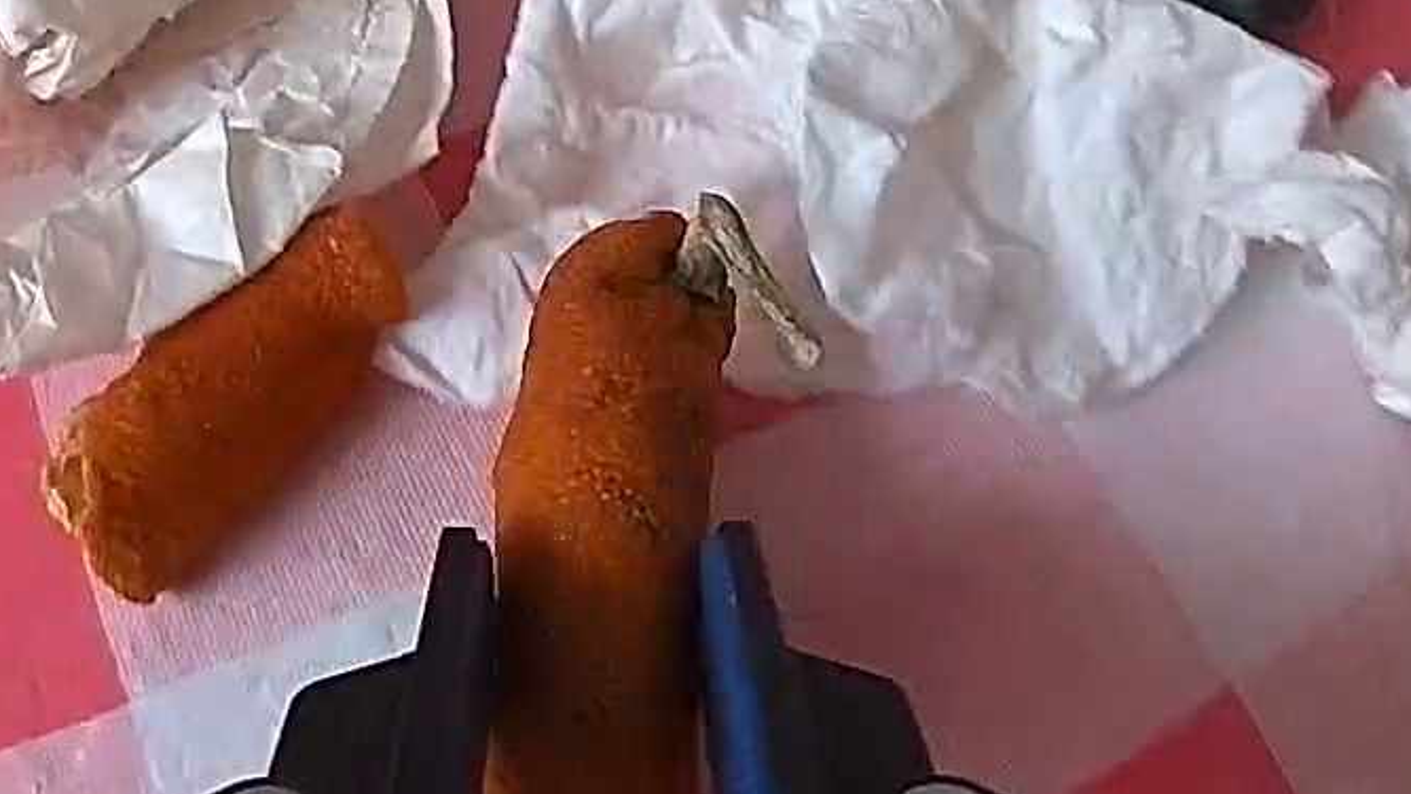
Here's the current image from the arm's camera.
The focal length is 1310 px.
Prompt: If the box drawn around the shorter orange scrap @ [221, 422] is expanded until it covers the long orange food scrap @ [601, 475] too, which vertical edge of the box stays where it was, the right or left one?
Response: left

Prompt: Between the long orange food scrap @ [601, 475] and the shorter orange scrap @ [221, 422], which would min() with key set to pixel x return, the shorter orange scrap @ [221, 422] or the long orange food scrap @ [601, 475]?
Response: the shorter orange scrap

